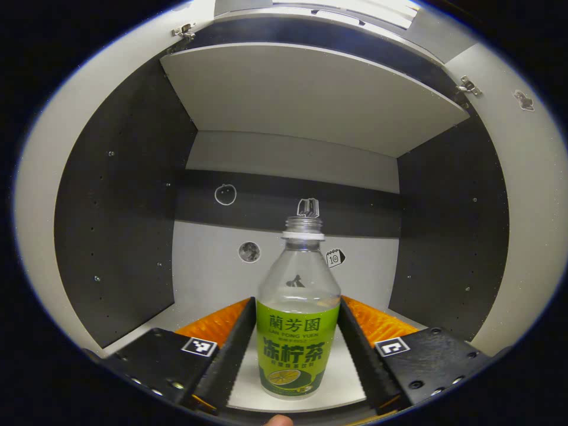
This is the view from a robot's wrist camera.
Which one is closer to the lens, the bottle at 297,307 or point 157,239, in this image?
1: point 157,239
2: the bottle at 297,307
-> 2
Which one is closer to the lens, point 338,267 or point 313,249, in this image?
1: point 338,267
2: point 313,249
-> 2
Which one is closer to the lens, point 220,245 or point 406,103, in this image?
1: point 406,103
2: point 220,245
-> 1
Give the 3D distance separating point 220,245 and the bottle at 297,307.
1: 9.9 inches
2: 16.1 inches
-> 1
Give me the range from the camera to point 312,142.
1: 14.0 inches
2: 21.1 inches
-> 1
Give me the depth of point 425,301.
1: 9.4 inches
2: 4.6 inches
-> 1
